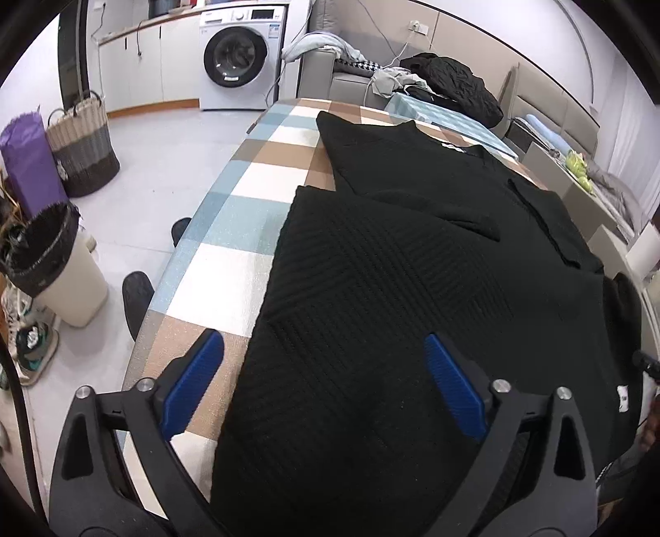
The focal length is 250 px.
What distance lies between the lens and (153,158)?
43.25 inches

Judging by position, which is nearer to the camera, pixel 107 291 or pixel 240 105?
pixel 107 291

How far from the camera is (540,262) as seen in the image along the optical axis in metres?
0.20

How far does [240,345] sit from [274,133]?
30.2 centimetres

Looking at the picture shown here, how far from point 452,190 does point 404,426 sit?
0.803 ft

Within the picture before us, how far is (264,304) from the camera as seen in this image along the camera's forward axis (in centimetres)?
14.0

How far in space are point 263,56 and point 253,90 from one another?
289 millimetres

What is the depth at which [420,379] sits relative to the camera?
124 millimetres

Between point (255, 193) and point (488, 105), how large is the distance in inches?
71.24

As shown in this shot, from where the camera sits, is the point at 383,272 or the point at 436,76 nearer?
the point at 383,272

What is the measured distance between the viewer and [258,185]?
0.797 feet

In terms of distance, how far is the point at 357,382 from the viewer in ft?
0.40

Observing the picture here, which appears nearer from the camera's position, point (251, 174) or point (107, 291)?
point (251, 174)

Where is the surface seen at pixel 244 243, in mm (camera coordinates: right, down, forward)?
(-59, -14, 191)

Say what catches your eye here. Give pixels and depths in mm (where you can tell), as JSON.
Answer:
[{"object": "basket", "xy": [83, 157]}, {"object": "black knit sweater", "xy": [392, 289], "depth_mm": 152}, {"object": "bin", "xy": [54, 264]}, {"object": "checked table", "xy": [248, 198], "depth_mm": 226}]

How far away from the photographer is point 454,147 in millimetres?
413

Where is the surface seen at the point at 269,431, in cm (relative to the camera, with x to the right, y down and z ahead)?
(-2.5, 8.0, 10.1)

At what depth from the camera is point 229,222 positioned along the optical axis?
20.3 cm
